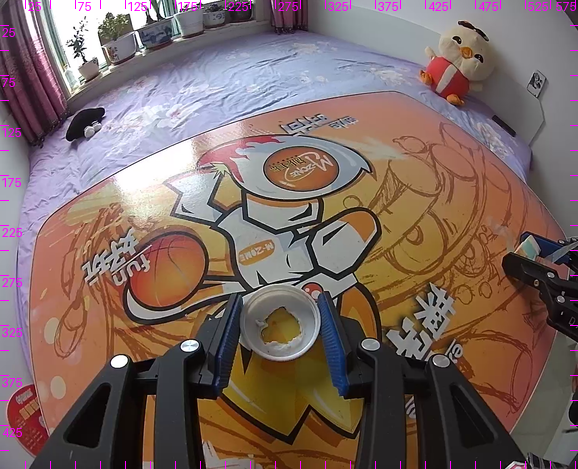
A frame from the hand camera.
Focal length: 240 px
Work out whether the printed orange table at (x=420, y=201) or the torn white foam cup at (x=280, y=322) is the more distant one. the printed orange table
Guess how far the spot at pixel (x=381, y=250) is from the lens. 15 cm
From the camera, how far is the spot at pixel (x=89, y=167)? 61 cm
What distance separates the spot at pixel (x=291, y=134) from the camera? 23 cm
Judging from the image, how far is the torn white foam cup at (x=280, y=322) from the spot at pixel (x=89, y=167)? 90 cm
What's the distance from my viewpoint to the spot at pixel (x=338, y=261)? 14 cm
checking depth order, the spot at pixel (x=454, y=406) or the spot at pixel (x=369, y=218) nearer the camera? the spot at pixel (x=454, y=406)
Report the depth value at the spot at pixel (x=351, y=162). 20 cm
